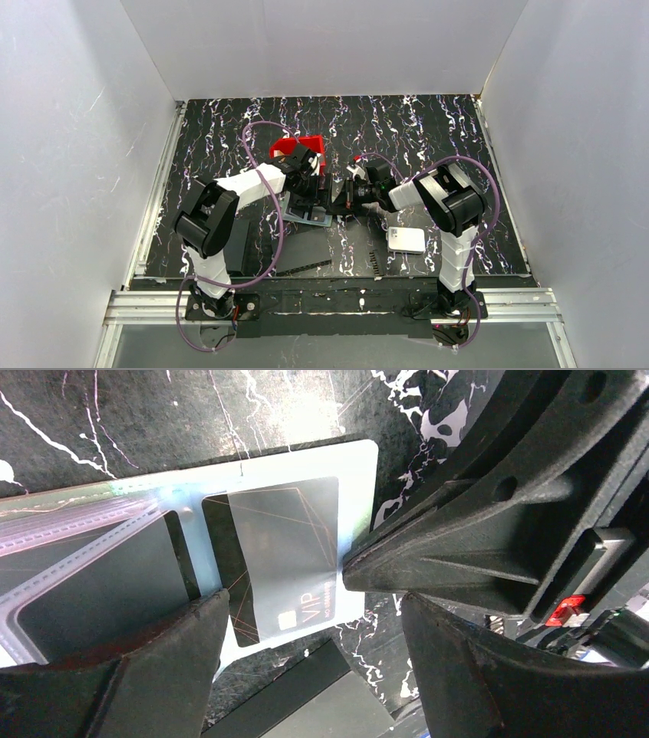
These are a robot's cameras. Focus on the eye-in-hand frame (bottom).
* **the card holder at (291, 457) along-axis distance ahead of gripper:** 3.2 cm
